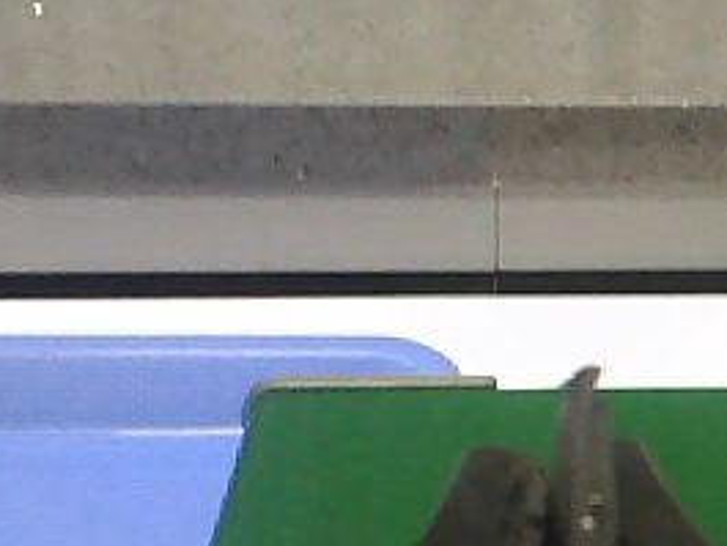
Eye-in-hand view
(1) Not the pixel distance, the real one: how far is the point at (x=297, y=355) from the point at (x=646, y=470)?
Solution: about 0.41m
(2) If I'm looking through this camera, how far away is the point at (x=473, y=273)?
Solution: about 0.61m
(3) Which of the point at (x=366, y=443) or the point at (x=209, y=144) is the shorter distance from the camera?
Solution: the point at (x=366, y=443)
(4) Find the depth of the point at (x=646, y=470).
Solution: about 0.11m
